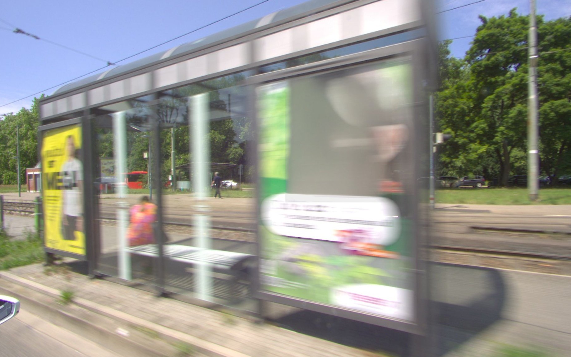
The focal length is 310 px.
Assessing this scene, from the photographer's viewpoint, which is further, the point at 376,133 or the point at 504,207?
the point at 504,207

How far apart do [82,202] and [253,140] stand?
2.94 m

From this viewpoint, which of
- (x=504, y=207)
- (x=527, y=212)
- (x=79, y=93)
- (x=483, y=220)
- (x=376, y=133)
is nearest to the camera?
(x=376, y=133)

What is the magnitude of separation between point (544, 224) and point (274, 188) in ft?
32.0

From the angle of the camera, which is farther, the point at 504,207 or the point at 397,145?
the point at 504,207

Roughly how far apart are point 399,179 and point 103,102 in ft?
12.2

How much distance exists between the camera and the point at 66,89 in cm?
505

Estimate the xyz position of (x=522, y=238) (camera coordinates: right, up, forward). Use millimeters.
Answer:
(6113, -1477, 7746)

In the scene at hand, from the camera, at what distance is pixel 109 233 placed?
7.67m

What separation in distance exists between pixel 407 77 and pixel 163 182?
267 cm

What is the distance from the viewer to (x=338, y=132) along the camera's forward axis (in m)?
2.28

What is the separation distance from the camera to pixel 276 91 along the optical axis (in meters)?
2.56

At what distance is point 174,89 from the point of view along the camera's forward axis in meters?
3.26

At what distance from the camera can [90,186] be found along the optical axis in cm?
413

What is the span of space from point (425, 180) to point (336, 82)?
36.9 inches

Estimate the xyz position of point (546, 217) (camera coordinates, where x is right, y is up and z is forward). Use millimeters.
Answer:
(8824, -1255, 10144)

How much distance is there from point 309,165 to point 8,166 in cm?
10414

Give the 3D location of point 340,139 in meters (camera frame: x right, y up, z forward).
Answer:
(0.41, 0.28, 2.28)

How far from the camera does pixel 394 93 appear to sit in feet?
6.84

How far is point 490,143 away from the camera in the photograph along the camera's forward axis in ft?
92.4

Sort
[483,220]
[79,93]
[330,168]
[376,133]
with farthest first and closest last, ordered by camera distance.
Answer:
1. [483,220]
2. [79,93]
3. [330,168]
4. [376,133]

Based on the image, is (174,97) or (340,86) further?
(174,97)

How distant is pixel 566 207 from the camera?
1226 centimetres
